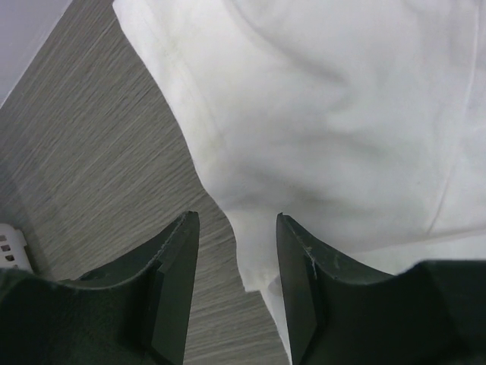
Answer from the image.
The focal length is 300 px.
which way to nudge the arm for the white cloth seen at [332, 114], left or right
right

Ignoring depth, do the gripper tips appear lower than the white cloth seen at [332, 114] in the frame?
yes

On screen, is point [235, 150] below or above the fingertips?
above

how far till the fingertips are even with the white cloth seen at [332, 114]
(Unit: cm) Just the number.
3.4

